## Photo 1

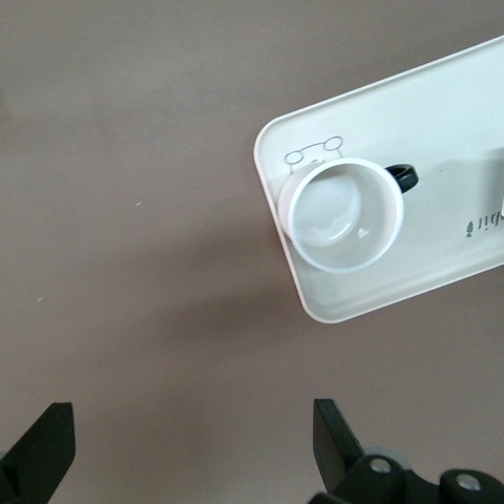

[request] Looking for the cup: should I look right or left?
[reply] right
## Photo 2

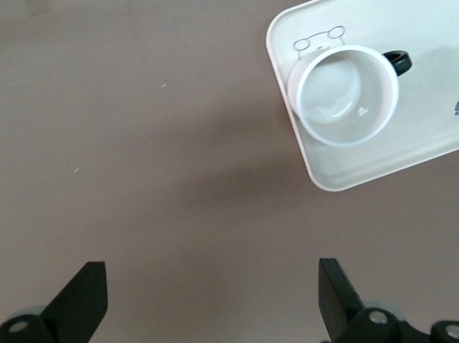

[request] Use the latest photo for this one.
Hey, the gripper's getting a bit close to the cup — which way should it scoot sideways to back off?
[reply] left
